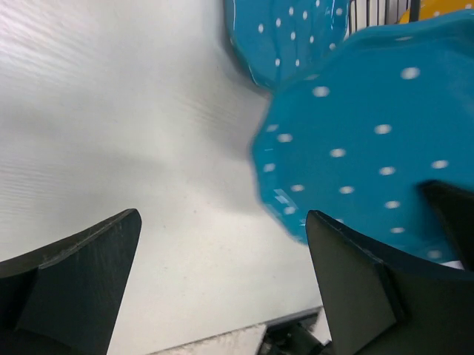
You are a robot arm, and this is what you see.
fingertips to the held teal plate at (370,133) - 4.6 inches.
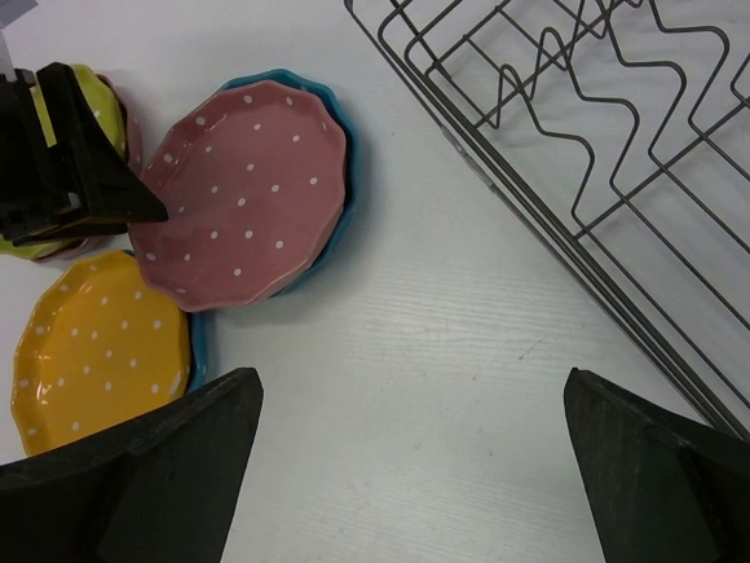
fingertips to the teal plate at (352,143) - 11.3 inches.
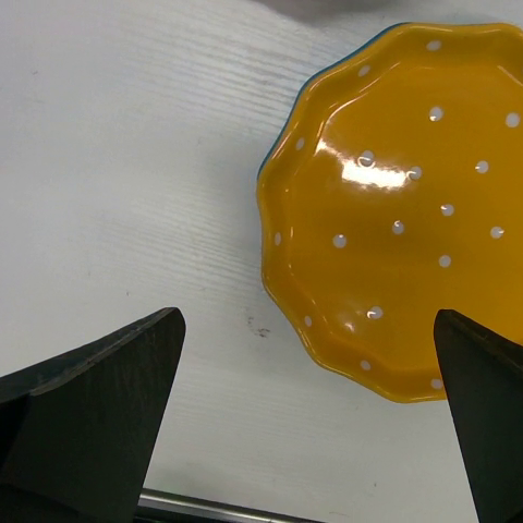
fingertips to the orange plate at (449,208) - 4.6 inches.
